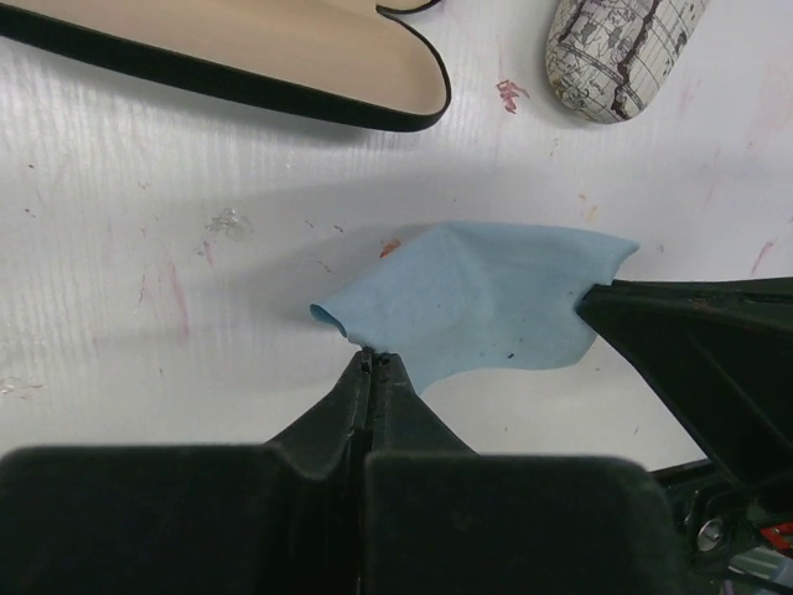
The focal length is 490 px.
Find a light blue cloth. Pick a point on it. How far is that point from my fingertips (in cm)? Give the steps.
Where the fingertips would meet: pixel (378, 364), depth ≈ 14.9 cm
Light blue cloth: pixel (472, 296), depth ≈ 17.1 cm
Ahead = object depth − fingertip depth = 17.1 − 14.9 = 2.2 cm
Right of the fingertips ≈ 3.2 cm
Down from the fingertips ≈ -2.1 cm
Distance = √(ahead² + right² + down²) = √(2.2² + 3.2² + (-2.1)²) = 4.4 cm
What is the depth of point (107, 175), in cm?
17.5
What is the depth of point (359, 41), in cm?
19.5
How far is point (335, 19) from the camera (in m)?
0.189
